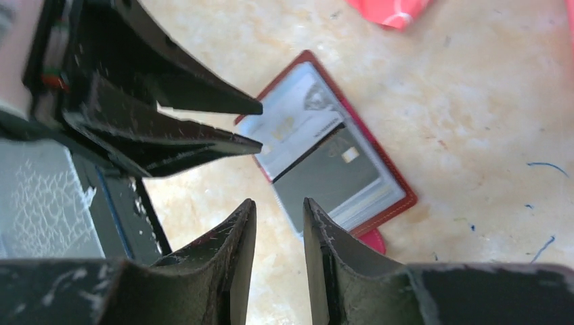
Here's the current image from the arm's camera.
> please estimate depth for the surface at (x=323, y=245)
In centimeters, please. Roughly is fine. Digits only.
9
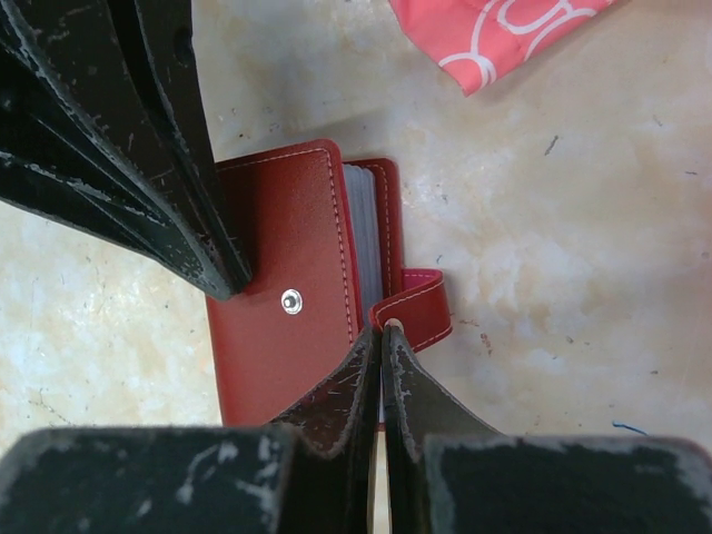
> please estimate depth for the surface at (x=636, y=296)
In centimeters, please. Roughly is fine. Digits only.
15
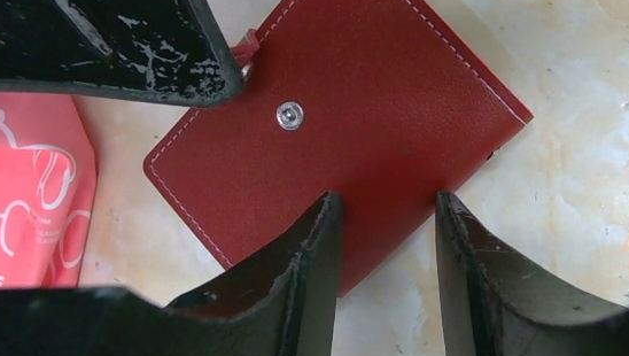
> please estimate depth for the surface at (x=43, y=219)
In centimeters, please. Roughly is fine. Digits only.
21
